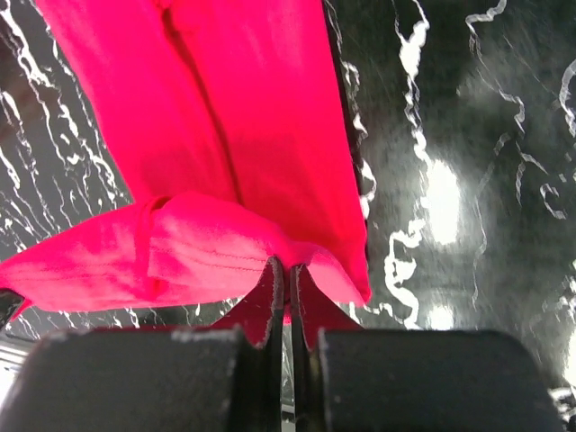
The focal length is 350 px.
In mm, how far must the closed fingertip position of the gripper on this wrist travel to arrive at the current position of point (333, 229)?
129

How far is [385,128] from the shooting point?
0.230 metres

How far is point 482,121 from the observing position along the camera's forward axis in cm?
20.9

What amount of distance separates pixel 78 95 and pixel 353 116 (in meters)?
0.242

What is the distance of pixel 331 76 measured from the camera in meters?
0.221

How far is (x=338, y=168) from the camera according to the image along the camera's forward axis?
251 mm

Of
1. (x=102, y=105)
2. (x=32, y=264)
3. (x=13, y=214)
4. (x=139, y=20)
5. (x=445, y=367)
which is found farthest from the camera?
(x=13, y=214)

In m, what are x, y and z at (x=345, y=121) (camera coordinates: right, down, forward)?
(0.036, -0.066, 0.238)

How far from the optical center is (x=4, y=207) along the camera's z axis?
1.408 ft

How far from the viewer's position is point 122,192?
1.128 ft

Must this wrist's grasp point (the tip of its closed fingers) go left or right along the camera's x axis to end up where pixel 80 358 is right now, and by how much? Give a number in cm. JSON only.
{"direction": "left", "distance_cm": 1.8}

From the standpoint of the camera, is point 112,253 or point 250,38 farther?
point 250,38

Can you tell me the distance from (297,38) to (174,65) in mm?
91

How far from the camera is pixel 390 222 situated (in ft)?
0.857

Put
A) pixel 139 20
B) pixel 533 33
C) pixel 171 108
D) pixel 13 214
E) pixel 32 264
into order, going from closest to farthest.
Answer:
pixel 533 33
pixel 32 264
pixel 139 20
pixel 171 108
pixel 13 214

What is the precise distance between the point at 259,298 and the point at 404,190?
6.95 inches

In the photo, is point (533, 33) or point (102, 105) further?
point (102, 105)

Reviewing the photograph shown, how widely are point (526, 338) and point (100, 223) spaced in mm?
313

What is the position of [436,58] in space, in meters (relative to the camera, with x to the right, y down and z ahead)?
(0.084, -0.094, 0.202)

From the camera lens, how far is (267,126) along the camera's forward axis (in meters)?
0.251

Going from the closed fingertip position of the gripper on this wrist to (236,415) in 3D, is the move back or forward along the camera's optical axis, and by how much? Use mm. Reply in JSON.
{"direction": "back", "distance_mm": 112}

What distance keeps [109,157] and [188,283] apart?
0.197m

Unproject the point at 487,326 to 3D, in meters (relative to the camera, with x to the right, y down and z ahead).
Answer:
(0.154, 0.084, 0.275)

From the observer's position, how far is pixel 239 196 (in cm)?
28.5

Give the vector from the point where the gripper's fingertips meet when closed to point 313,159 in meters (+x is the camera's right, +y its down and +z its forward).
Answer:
(0.017, -0.062, 0.103)

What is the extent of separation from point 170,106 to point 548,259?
28.9 cm
